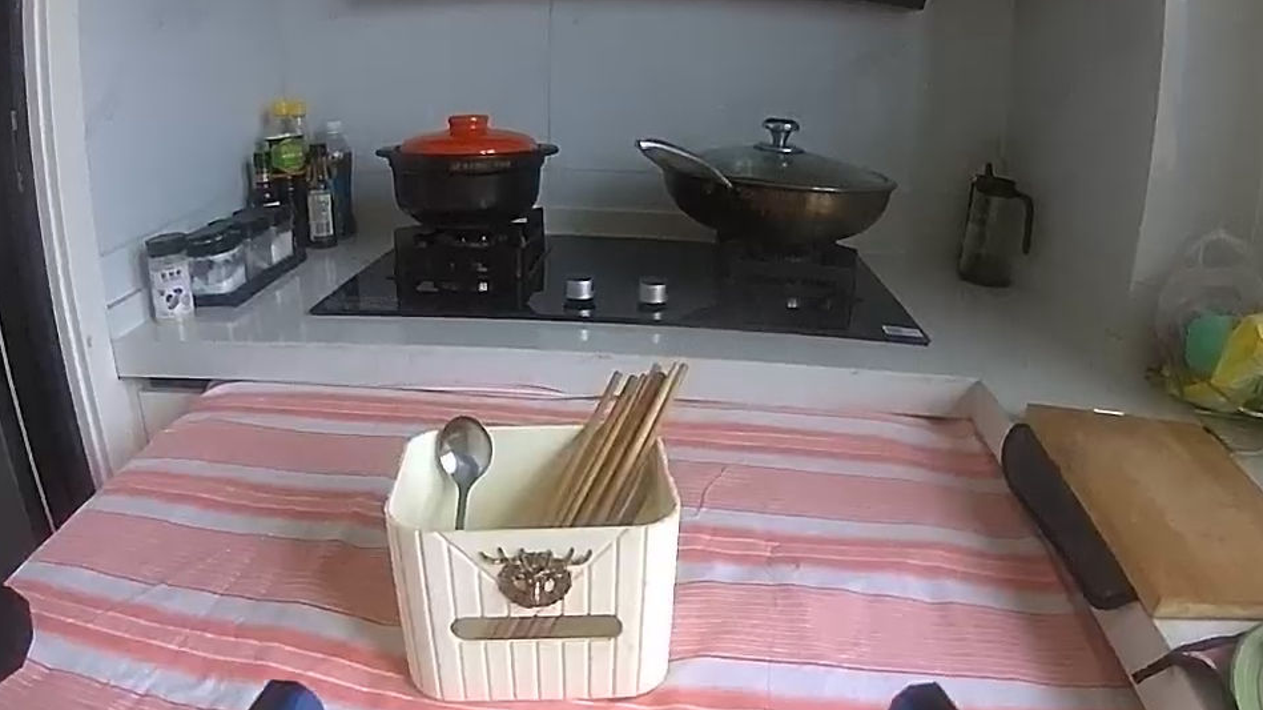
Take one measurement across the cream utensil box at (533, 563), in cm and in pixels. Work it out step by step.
Real size ≈ 15.7 cm
Endpoints: (391, 563), (674, 563)
Apparent size = 674 - 391 = 283 px
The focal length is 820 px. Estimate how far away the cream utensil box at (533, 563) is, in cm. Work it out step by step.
Distance from the camera = focal length * real size / apparent size = 820 * 15.7 / 283 = 45.5 cm
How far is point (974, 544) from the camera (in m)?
0.639
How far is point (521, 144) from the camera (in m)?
1.048
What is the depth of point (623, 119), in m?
1.285
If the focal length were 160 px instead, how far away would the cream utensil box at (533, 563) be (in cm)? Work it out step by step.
Distance from the camera = focal length * real size / apparent size = 160 * 15.7 / 283 = 8.9 cm
